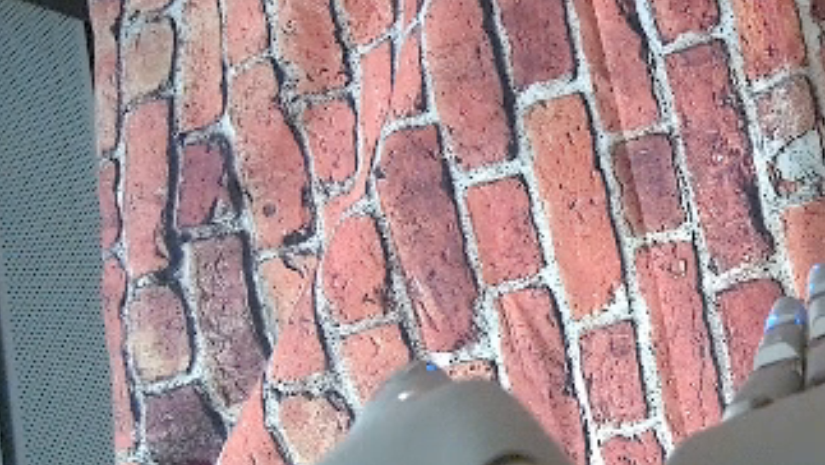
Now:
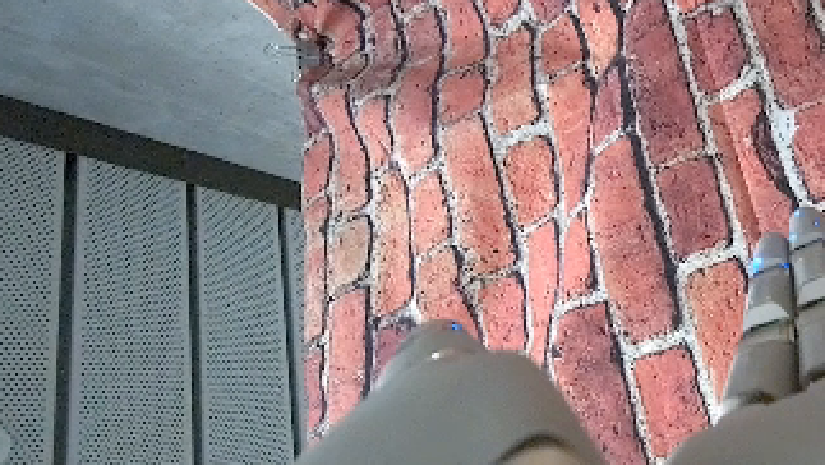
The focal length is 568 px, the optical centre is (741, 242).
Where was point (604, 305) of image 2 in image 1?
[434, 127]
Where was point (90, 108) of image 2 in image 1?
out of view
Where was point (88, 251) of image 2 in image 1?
out of view
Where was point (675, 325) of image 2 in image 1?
[511, 155]
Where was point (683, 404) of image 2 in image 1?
[516, 235]
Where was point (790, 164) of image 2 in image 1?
[642, 0]
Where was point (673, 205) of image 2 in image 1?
[515, 30]
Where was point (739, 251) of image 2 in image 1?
[583, 86]
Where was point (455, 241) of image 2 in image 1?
[275, 53]
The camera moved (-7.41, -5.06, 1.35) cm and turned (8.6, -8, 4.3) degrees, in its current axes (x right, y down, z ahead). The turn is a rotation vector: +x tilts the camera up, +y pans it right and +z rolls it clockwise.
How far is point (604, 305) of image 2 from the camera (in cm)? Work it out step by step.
Same point in image 1: (434, 127)
Lens distortion: small, but non-square pixels can throw off triangulation
Depth by eye ≈ 53.2 cm
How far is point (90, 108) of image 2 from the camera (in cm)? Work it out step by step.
Same point in image 1: out of view, so can't triangulate
Depth by eye ≈ 115.1 cm
